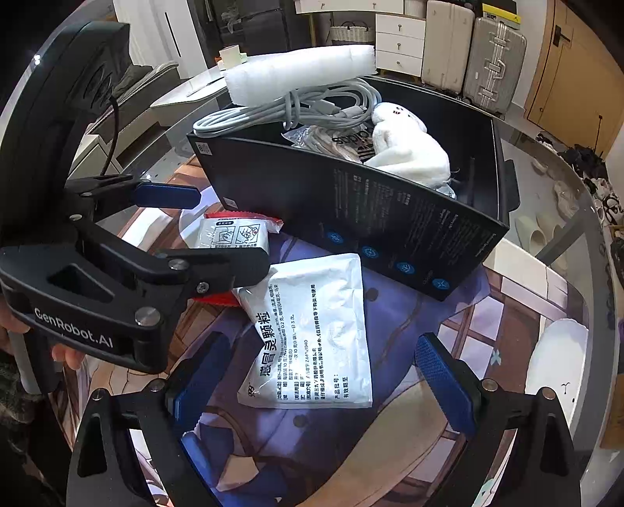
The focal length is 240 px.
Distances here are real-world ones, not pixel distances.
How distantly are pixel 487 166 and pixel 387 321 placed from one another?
0.353ft

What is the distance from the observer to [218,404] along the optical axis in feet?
0.369

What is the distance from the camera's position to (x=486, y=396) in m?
0.059

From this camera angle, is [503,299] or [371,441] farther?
[503,299]

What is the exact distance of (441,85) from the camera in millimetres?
1115

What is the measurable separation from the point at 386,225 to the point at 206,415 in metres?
0.143

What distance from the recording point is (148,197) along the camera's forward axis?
0.136m

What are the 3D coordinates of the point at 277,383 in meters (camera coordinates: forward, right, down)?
(0.105, -0.022, 0.054)

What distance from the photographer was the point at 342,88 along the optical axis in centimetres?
12.2

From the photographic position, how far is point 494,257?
143 millimetres

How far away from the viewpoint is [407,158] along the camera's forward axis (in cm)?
9.1

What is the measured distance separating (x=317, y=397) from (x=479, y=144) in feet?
0.653

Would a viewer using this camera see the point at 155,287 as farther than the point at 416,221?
No

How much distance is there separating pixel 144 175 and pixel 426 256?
0.400m

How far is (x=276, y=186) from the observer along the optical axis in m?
0.120

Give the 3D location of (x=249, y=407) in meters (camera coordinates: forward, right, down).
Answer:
(0.111, -0.041, 0.075)

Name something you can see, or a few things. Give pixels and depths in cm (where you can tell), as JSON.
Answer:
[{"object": "white foam block", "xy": [300, 74], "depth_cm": 9.1}, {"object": "white sachet", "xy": [312, 332], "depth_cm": 11.6}, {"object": "white plush cloth", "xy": [410, 148], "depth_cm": 9.0}, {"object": "printed mat", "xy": [401, 351], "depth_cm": 12.1}, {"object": "red-edged clear pouch", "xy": [233, 233]}, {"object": "black box", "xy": [390, 218], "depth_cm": 9.9}]

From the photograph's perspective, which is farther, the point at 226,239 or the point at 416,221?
the point at 226,239
